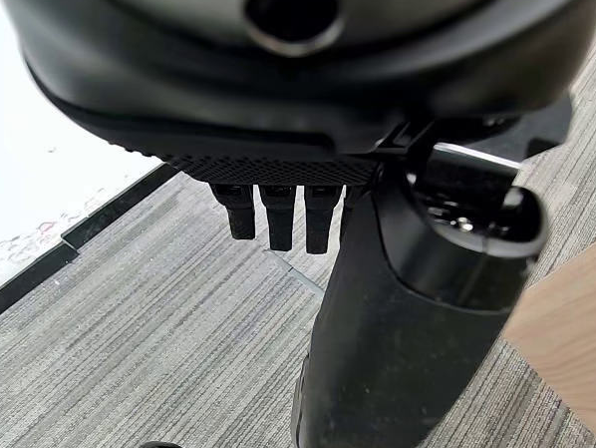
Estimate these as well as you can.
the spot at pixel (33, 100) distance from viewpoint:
52 cm
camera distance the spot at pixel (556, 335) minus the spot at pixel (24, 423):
-12 cm
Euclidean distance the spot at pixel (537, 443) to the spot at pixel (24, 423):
84 cm
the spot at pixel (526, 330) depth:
44 cm
